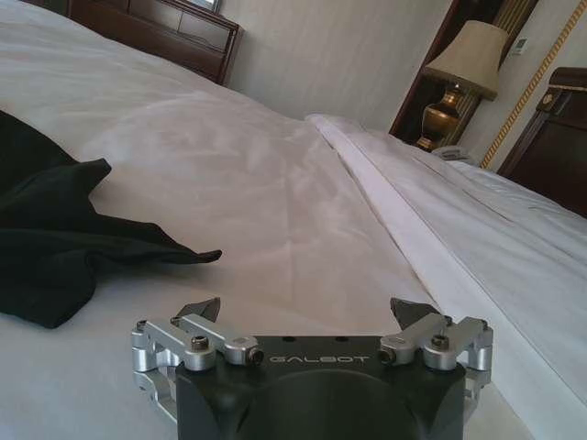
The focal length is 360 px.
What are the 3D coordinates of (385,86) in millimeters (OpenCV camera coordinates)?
(879, -1241, 3253)

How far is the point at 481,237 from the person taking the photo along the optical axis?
440 millimetres

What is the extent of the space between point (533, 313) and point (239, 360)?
30.9 cm

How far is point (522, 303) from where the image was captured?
1.078ft

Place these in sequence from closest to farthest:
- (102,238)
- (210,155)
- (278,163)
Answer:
(102,238)
(210,155)
(278,163)

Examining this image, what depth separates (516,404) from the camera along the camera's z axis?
0.267m

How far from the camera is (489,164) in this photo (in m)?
1.918

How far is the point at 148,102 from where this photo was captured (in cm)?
65.3

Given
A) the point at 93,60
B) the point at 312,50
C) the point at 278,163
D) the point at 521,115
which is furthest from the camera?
the point at 312,50

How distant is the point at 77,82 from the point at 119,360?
572 mm

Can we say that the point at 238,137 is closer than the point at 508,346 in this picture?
No

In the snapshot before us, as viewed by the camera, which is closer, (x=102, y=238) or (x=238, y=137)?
(x=102, y=238)

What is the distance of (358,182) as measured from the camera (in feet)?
2.357

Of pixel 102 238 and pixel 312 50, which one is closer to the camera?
pixel 102 238

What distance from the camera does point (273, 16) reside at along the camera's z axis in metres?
2.985

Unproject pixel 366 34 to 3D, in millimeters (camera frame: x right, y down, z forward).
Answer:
(666, -1624, 3068)

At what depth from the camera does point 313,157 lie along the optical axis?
764mm

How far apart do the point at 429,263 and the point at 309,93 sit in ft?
10.124

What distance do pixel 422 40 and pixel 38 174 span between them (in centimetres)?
348.7

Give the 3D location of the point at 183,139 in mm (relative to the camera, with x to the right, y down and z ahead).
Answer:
(-156, -123, 530)

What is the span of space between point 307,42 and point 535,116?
204.7 cm

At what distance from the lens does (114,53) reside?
3.091ft

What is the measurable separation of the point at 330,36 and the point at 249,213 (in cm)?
311.7
